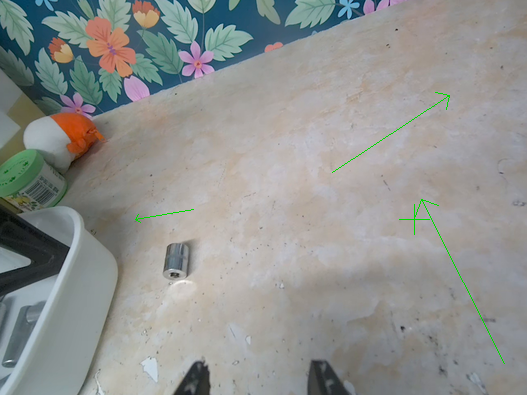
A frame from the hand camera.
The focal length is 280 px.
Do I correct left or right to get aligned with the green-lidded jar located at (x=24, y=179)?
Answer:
left
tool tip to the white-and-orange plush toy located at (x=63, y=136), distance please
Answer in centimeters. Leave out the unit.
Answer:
41.3
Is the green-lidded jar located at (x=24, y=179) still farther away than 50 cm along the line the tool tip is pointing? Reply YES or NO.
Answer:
NO
